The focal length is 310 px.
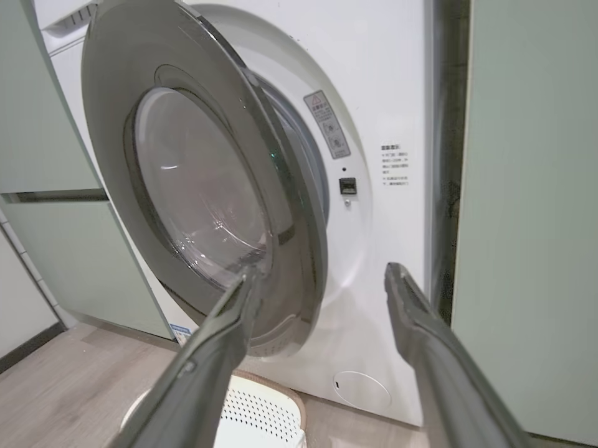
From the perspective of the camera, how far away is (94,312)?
958 mm

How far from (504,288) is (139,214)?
58.8 cm

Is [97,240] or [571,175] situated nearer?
[571,175]

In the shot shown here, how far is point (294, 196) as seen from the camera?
26.1cm

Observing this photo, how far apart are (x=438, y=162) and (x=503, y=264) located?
0.144 m

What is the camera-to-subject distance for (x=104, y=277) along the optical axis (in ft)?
2.660

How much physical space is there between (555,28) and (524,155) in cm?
11.1

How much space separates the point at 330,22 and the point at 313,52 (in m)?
0.033

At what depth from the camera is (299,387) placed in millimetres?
633

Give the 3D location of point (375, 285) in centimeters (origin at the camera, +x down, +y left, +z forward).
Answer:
(8.8, -10.9, 42.3)

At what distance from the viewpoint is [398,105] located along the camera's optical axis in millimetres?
308

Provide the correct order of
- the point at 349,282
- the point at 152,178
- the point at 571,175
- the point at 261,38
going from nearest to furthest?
the point at 571,175 < the point at 261,38 < the point at 349,282 < the point at 152,178

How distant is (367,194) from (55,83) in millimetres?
580

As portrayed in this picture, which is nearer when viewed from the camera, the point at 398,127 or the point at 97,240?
the point at 398,127

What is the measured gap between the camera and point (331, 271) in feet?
1.551

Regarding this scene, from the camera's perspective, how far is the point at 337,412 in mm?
610

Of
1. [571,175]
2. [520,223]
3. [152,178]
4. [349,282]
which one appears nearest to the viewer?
[571,175]

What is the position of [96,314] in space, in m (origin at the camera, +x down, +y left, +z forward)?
(0.281, 0.623, 0.962)

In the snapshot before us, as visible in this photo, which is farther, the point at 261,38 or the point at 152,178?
the point at 152,178

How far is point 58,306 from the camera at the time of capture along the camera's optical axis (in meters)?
1.098

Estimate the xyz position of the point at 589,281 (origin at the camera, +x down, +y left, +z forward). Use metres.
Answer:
(0.064, -0.321, 0.304)

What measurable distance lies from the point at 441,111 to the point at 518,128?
0.245 feet

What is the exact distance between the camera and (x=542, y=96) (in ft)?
0.840
